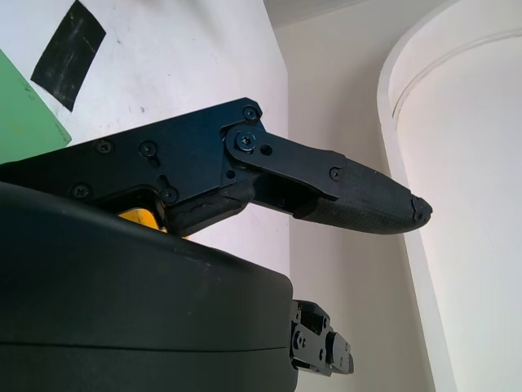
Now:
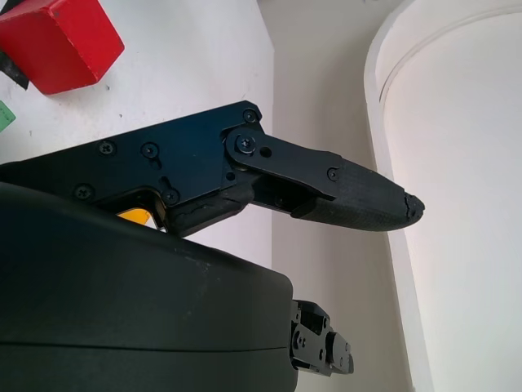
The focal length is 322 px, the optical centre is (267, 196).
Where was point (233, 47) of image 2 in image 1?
[251, 68]
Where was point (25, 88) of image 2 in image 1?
[71, 110]
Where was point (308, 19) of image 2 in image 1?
[319, 40]
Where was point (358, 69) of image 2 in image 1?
[370, 87]
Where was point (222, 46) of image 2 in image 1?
[241, 68]
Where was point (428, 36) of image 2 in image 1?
[439, 55]
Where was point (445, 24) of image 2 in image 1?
[456, 44]
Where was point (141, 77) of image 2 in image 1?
[171, 98]
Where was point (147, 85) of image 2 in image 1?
[177, 106]
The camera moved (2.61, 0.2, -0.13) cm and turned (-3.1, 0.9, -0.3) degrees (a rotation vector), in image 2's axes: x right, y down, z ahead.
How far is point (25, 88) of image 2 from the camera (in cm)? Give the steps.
In image 1: (71, 110)
Lens distortion: small
Corrected for the turn = (71, 110) rotated by (3.1, -0.9, 0.3) degrees = (61, 89)
Shift in x = 61 − 25 = 36 px
Pixels from centre = 61 − 267 = -206 px
Depth = (focal length × move right − pixels from centre × move ahead) ÷ shift = (322 × 2.61 − (-206) × (-0.13)) ÷ 36 = (840.42 − 26.78) ÷ 36 = 813.64 ÷ 36 = 22.6 cm
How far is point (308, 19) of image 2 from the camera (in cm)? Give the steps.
In image 1: (319, 40)
Lens distortion: small
Corrected for the turn = (319, 40) rotated by (3.1, -0.9, 0.3) degrees = (316, 19)
Shift in x = 316 − 308 = 8 px, too small to triangulate
Depth ≈ 101.9 cm
